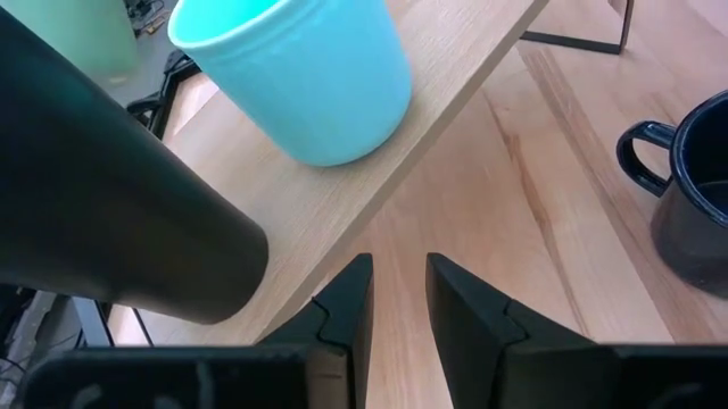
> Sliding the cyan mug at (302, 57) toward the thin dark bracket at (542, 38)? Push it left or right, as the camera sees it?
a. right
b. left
a
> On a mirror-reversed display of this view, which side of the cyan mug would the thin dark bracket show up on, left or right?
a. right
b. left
b
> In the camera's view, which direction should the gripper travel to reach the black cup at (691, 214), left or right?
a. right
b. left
a
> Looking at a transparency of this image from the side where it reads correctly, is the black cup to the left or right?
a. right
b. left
a
